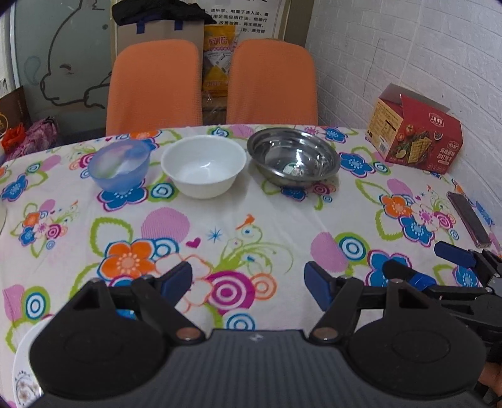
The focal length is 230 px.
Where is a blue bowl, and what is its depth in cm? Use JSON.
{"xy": [119, 166], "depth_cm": 34.8}
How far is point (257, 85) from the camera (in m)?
0.828
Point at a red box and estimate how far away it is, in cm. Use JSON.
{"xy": [412, 131], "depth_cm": 41.3}
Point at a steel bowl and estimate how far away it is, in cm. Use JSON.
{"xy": [295, 159], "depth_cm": 38.8}
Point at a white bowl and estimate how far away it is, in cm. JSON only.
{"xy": [203, 164], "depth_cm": 36.4}
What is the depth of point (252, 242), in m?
0.284
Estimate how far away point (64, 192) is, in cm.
29.3
